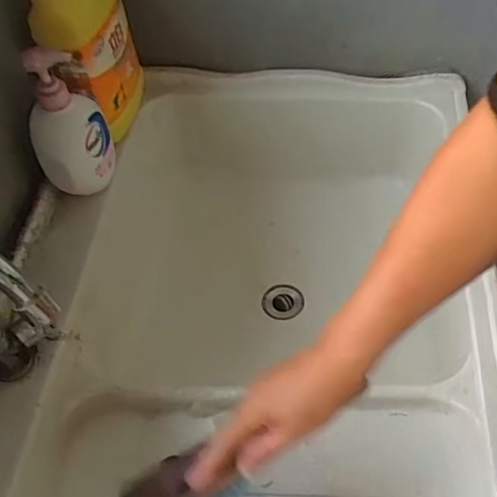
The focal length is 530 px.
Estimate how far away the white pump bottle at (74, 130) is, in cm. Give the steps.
Edge pixels: (38, 47), (88, 196)
Real size ≈ 18.6 cm
Size in the image = √((88 - 38)² + (196 - 47)²) = 157 px
Depth = focal length × real size / size in the image = 530 × 18.6 / 157 = 62.8 cm
